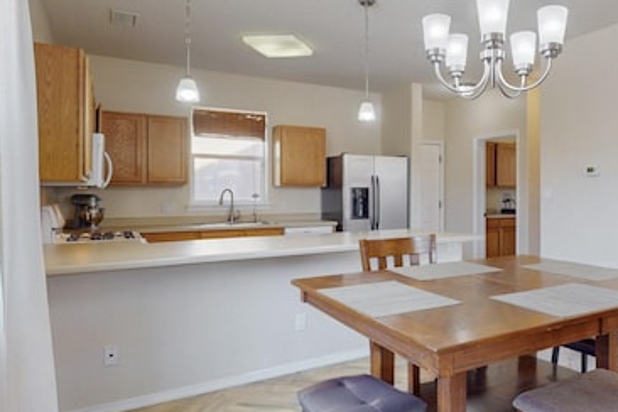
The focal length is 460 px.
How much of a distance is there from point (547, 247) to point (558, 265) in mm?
2232

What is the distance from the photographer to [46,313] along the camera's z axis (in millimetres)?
1912

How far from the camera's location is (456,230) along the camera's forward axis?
6.55 meters

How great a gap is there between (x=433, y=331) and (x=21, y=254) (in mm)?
1532

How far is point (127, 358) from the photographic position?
105 inches

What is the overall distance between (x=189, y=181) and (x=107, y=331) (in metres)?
3.06

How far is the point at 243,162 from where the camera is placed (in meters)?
5.78

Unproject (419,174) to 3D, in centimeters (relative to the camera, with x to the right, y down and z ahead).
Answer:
(147, -41, 585)

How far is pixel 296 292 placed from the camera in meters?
3.12

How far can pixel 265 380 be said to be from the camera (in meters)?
2.96

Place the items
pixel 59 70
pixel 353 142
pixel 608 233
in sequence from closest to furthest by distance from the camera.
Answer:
pixel 59 70 → pixel 608 233 → pixel 353 142

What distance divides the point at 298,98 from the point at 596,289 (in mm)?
4785

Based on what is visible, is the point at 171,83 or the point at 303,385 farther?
the point at 171,83

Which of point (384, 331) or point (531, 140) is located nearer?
point (384, 331)

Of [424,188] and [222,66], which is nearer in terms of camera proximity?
[222,66]

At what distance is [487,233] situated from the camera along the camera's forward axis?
250 inches

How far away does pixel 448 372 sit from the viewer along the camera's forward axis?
111 centimetres

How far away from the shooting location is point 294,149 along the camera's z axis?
5652mm

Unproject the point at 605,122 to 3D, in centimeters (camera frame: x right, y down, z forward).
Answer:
(251, -71, 362)

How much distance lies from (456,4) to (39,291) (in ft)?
10.2

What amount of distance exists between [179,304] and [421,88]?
430cm

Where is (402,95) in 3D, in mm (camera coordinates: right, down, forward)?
(1231, -1422, 5812)

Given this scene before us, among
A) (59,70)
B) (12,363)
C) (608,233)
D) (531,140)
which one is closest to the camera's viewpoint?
(12,363)
